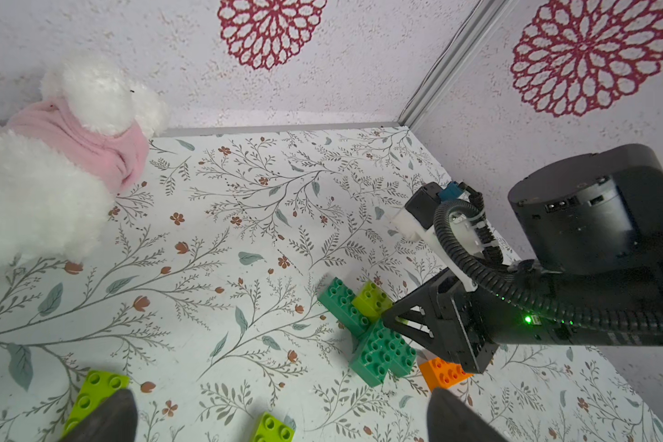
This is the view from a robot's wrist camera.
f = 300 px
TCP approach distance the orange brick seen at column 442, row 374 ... 19 centimeters
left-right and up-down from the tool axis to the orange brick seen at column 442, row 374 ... 19 centimeters to the right, 22 centimeters down
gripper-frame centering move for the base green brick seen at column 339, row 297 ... 7 centimeters to the right, 15 centimeters down
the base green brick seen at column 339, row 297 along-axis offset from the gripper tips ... 24 centimeters
